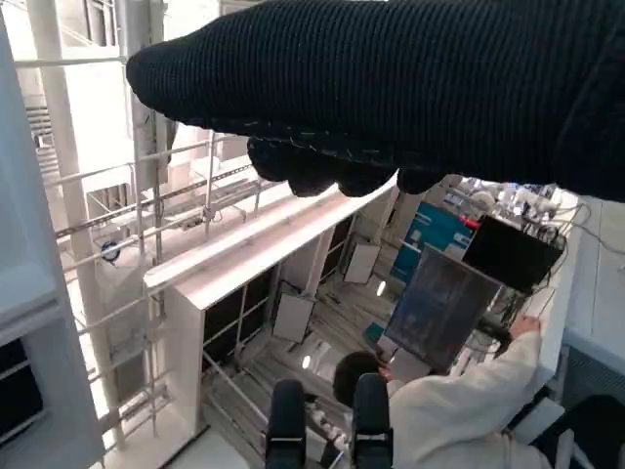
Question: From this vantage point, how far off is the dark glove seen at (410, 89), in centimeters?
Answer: 6.2

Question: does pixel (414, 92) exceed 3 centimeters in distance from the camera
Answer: yes

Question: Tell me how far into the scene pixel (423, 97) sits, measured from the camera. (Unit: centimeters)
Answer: 6.2

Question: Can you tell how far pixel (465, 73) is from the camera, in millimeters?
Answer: 59

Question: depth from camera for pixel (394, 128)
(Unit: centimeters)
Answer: 6.6

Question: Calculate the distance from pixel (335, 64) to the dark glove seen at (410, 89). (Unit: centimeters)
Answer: 1.3

